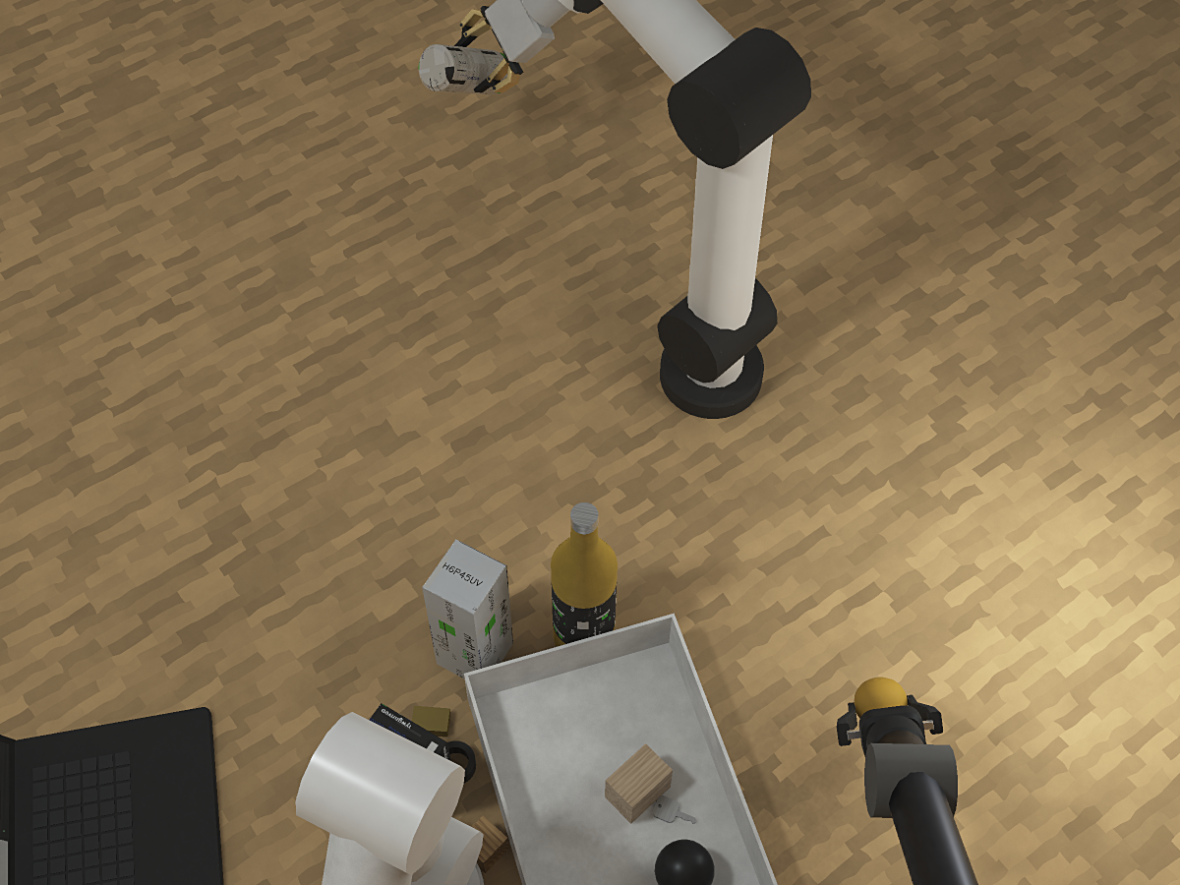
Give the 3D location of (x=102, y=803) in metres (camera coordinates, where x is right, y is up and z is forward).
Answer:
(-0.562, -0.417, 1.788)

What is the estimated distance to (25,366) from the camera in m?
2.131

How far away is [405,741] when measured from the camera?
1.405 m

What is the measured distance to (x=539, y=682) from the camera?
6.173 ft

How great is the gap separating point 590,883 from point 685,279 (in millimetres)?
878

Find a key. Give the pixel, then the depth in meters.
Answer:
(670, 810), 1.794 meters

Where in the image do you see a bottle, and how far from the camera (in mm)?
(583, 580), 1731 mm

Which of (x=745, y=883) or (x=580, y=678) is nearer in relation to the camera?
(x=745, y=883)

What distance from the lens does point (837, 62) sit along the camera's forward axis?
2452 mm

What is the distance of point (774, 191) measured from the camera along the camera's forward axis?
230.7cm

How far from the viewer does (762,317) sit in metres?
1.996

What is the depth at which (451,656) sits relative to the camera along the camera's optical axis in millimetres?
1847

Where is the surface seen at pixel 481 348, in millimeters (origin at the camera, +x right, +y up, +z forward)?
(-151, 130, 2151)

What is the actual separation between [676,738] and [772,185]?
2.920ft

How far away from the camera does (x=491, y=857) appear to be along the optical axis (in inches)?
68.48

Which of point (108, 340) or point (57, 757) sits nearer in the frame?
point (57, 757)

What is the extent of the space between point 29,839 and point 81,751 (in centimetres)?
11.2

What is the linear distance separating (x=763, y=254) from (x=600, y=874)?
3.070 ft
